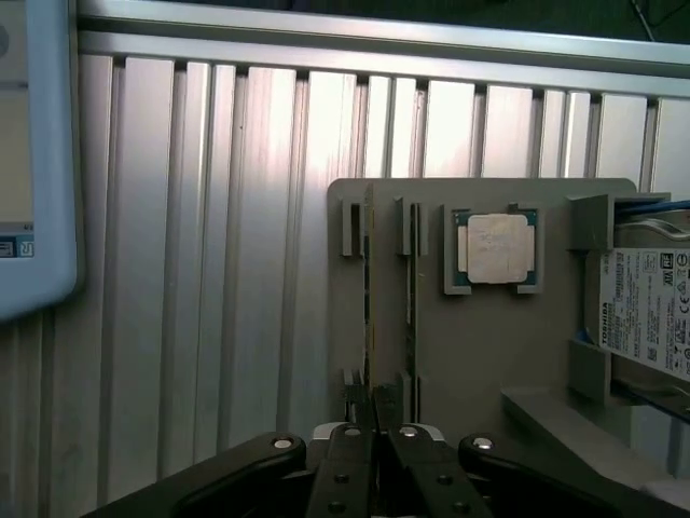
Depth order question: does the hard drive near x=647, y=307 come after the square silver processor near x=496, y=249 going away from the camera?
no
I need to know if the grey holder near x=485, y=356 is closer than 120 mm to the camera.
no
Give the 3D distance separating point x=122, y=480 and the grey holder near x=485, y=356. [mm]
259
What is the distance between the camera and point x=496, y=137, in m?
0.285
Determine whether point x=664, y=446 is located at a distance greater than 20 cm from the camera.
yes
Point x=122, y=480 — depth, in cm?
28.5
